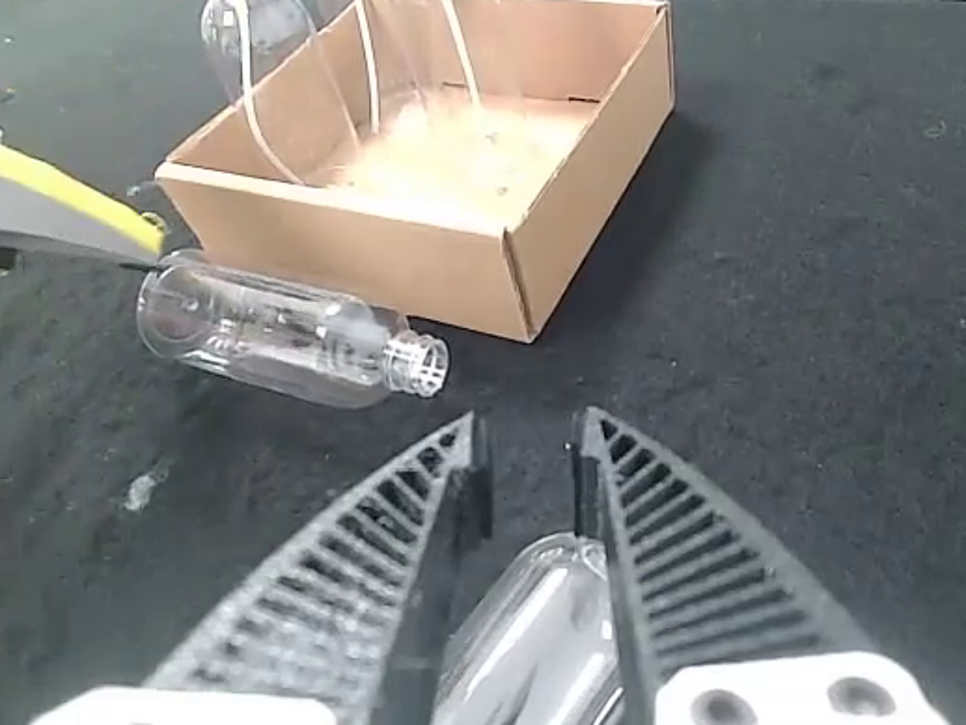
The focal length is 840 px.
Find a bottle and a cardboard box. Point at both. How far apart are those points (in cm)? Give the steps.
Bottle: at (321, 347), depth ≈ 26.0 cm
Cardboard box: at (487, 263), depth ≈ 25.5 cm
Gap across the image ≈ 5.8 cm
Depth gap = 26.0 − 25.5 = 0.5 cm
Straight-line distance = √(gap across the image² + depth gap²) = √(5.8² + 0.5²) = 5.8 cm
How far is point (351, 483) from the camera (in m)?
0.250
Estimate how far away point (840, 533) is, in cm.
21.7
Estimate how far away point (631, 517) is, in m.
0.116
